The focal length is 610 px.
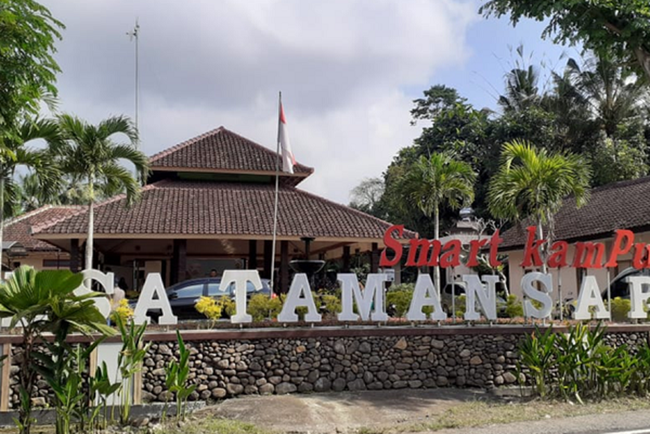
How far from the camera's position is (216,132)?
2528cm

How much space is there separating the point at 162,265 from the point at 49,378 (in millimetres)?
19020

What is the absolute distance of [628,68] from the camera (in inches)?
594

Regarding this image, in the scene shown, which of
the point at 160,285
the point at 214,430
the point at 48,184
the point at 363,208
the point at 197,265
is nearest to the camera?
the point at 214,430

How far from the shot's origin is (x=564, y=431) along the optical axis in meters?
8.86

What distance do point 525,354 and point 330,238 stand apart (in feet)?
30.5

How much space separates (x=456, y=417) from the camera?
972 cm

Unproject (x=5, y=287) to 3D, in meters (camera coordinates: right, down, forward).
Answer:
(-4.46, 0.99, 8.45)

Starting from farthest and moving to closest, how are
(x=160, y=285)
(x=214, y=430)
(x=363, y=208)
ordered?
(x=363, y=208) → (x=160, y=285) → (x=214, y=430)

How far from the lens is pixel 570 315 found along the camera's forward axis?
1594cm

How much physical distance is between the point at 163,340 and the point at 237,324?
145 cm

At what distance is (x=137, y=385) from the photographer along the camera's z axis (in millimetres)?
10531

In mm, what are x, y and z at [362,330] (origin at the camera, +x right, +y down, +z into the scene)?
(744, 2243, 11984)

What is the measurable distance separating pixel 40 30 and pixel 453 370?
9.69 metres

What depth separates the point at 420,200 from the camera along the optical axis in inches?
810

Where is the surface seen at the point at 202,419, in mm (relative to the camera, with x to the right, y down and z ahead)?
(-1932, 3186, 9547)

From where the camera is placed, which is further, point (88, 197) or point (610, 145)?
point (610, 145)

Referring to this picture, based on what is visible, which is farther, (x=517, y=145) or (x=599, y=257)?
(x=517, y=145)

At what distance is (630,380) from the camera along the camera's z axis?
38.2 ft

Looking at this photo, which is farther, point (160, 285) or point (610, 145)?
point (610, 145)

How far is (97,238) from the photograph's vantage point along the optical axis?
749 inches

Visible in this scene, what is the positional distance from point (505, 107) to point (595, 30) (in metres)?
30.4

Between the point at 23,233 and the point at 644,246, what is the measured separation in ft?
86.5
